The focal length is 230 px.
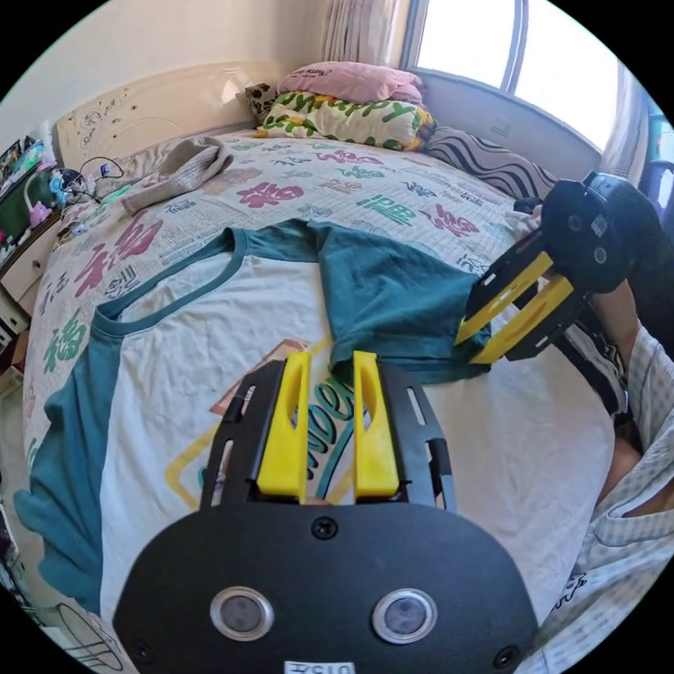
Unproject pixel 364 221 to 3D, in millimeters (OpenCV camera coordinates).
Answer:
(47, -200, 371)

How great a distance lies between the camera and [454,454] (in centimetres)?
17.1

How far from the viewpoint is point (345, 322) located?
231 mm

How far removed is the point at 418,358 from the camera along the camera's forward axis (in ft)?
0.710

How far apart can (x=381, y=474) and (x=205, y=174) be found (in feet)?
2.376

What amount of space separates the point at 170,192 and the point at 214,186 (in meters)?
0.116

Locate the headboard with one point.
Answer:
(156, 106)

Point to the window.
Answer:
(508, 53)

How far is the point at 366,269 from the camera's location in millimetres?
277

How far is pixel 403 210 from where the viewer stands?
0.423m

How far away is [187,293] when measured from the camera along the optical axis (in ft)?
0.776

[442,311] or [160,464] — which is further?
[442,311]

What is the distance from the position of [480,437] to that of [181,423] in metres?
0.271

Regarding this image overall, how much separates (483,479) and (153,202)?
2.595 ft

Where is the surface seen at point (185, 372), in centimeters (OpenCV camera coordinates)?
(-14.1, 3.2, 18.5)

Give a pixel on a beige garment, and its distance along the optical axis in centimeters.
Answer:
(180, 168), 40.3 centimeters

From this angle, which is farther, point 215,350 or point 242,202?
point 242,202

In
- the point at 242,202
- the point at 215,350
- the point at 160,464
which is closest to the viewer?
the point at 160,464

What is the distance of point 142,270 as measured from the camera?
269mm

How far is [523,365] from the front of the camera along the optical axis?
0.760 feet

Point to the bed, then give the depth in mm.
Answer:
(393, 192), 468 mm
